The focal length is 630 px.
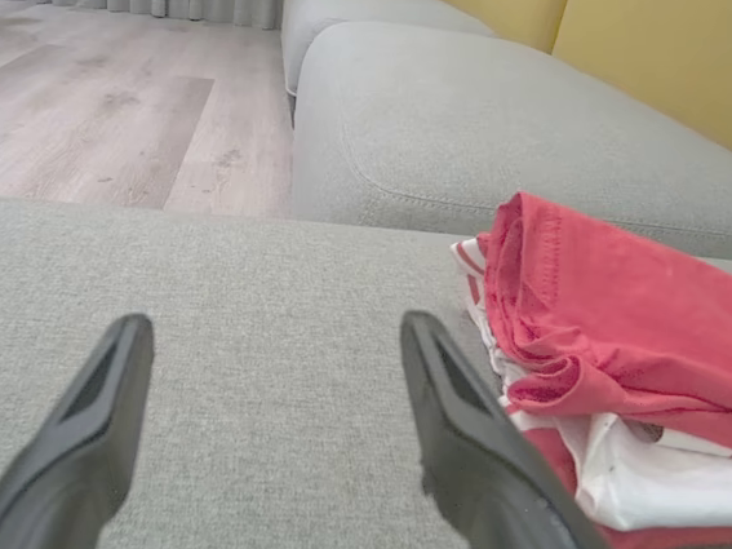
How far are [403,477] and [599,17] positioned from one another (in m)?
1.445

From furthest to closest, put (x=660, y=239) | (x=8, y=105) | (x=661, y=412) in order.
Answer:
(x=8, y=105) > (x=660, y=239) > (x=661, y=412)

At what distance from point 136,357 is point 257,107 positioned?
2037mm

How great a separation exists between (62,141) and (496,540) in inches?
64.07

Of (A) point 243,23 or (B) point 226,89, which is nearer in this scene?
(B) point 226,89

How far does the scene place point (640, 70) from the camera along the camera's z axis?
1.258 meters

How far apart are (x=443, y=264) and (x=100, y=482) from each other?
0.316m

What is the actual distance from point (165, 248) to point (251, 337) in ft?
0.334

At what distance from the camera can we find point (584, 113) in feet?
2.862

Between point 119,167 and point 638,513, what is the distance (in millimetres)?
1387

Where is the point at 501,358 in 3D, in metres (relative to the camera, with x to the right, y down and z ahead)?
(0.055, 0.035, 0.273)

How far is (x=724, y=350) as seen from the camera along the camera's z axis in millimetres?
248

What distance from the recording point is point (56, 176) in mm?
1284

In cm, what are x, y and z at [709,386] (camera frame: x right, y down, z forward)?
(11.2, 3.7, 22.3)

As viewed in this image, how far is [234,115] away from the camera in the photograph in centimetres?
190.1

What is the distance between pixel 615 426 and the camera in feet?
0.698

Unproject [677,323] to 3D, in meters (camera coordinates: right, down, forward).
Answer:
(0.115, 0.019, 0.253)

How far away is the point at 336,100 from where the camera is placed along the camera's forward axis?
0.899m

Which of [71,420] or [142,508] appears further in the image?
[142,508]

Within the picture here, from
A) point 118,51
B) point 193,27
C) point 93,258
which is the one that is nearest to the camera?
point 93,258

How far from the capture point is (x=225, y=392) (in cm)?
23.8

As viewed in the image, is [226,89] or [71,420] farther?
[226,89]

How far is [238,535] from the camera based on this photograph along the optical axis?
0.185 metres
